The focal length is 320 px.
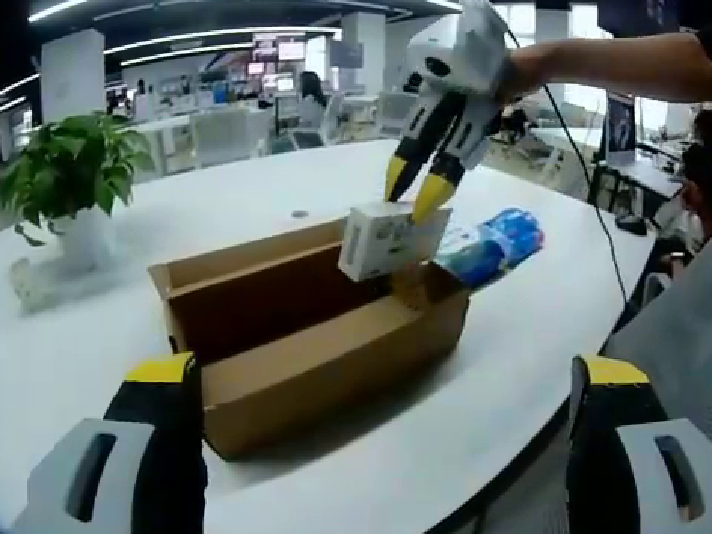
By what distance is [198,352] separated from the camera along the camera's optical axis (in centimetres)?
33.5

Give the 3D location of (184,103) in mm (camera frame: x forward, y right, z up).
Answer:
(4257, -2925, 2578)

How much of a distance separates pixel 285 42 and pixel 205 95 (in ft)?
7.620

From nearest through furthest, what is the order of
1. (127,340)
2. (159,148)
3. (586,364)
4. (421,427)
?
(586,364) < (421,427) < (127,340) < (159,148)

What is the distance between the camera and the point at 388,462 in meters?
0.249

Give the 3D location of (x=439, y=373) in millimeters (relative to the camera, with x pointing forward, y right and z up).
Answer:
(334, 90, -120)

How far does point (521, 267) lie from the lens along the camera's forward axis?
1.625ft

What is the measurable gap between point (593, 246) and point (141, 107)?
19.137 ft

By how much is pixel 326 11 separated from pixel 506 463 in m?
7.331

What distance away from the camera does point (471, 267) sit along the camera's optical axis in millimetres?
439

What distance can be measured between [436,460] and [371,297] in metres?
0.243

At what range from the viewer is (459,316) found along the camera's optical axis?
33.0 cm

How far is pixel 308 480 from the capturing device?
0.234m

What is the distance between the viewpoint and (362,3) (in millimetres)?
4609

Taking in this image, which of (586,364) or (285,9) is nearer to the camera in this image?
(586,364)

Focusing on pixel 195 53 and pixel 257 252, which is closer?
pixel 257 252

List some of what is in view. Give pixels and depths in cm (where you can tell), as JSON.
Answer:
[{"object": "blue packet", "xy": [495, 243], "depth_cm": 45.9}, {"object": "potted plant", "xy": [70, 186]}, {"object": "white table", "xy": [23, 358]}]

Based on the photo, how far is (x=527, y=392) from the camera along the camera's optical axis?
29.5 centimetres
